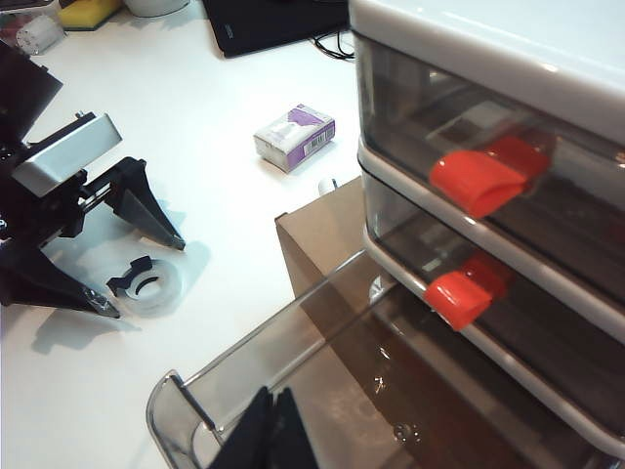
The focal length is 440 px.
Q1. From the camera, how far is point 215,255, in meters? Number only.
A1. 0.400

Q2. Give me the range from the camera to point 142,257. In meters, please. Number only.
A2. 0.382

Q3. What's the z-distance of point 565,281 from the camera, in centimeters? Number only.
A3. 11.5

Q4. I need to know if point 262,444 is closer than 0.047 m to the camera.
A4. no

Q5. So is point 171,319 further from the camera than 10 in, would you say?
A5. yes

